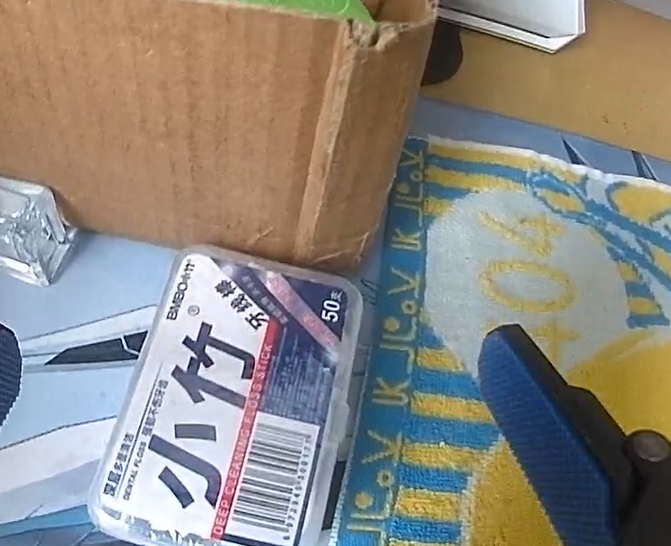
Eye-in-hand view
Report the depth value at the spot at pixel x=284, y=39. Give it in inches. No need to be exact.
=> The spot at pixel x=284, y=39 appears at a camera distance of 4 in.
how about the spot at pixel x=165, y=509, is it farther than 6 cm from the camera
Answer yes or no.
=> Yes.
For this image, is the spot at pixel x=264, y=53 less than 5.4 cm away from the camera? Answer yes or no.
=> No.
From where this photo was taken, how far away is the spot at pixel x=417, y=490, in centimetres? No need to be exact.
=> Looking through the camera, the spot at pixel x=417, y=490 is about 16 cm away.
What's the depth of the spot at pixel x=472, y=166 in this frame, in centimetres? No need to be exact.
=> The distance from the camera to the spot at pixel x=472, y=166 is 23 cm.
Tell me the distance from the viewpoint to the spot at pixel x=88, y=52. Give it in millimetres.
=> The spot at pixel x=88, y=52 is at a depth of 106 mm.
